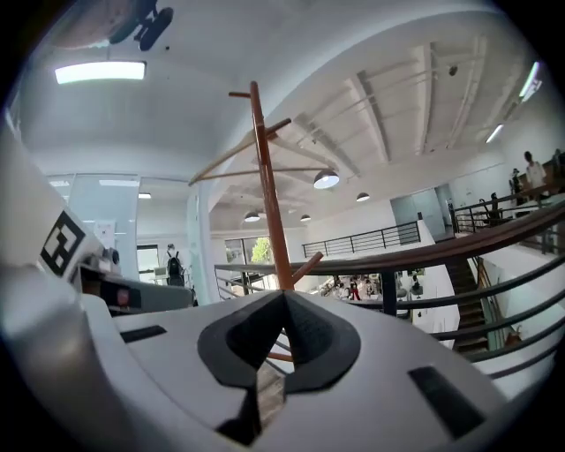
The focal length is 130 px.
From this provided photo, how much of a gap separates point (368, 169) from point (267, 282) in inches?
265.70

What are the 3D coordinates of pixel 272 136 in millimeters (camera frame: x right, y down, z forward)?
(-32, -258, 346)

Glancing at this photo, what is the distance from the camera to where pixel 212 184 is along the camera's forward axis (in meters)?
1.96

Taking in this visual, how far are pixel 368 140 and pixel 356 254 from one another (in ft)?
14.48

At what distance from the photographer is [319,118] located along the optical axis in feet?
8.01

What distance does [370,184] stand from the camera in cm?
462.4

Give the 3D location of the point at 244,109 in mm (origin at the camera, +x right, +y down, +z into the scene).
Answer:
(-500, -1511, 1375)

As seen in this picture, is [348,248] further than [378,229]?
Yes

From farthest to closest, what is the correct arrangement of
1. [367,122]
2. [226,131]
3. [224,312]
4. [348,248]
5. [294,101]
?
1. [348,248]
2. [367,122]
3. [226,131]
4. [294,101]
5. [224,312]

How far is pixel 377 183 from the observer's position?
14.513ft

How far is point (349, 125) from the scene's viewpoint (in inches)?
105.68

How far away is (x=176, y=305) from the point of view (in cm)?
11.6

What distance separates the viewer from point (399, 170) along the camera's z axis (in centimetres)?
378.0

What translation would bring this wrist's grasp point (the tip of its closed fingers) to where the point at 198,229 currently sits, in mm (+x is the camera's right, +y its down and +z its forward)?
(-1327, 23, 1775)

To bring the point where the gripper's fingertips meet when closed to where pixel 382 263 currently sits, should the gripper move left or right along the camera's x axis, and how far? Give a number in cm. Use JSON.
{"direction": "right", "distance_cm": 39.8}

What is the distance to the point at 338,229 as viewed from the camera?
598.2cm

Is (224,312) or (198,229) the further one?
(198,229)

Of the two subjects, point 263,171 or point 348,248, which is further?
point 348,248

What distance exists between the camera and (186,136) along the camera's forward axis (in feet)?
5.99

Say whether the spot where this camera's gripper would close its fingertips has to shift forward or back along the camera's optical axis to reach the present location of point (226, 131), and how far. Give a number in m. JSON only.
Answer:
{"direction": "forward", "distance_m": 1.676}

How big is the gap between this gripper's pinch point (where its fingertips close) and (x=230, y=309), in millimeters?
45

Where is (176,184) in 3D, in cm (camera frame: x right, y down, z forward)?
(-173.4, -66.5, 176.7)

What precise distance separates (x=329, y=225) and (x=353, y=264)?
20.086ft

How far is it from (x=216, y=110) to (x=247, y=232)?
14.576 feet

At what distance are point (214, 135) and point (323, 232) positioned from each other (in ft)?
19.55

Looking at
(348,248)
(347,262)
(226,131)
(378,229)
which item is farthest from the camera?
(348,248)

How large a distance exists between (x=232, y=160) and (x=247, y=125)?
1.413 feet
